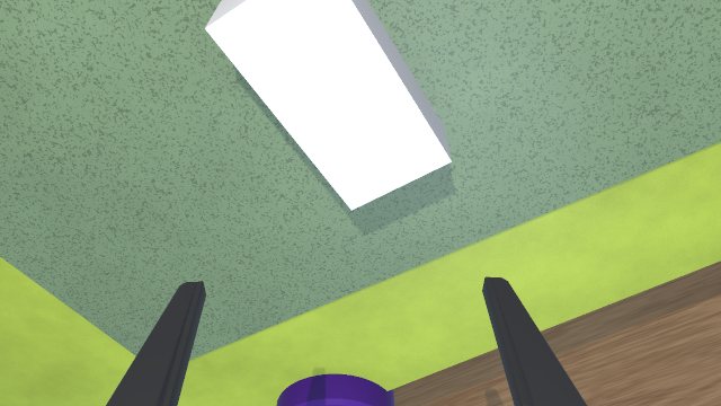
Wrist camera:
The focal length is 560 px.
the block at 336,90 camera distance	22.3 centimetres.
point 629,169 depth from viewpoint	28.4 centimetres.
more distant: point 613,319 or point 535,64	Point 613,319.
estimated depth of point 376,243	31.5 centimetres.
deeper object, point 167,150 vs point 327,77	Point 167,150.
